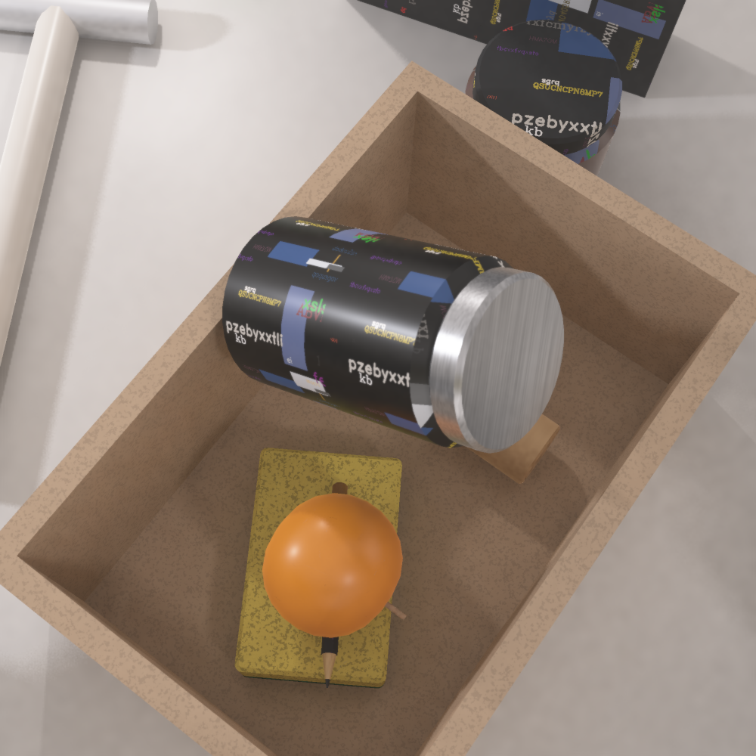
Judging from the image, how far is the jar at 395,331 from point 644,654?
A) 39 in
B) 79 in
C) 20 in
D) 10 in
D
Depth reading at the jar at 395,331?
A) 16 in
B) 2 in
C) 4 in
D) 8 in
A
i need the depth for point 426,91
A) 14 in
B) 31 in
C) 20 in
C
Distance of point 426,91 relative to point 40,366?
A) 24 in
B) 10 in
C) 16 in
B
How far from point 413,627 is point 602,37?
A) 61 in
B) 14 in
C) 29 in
B
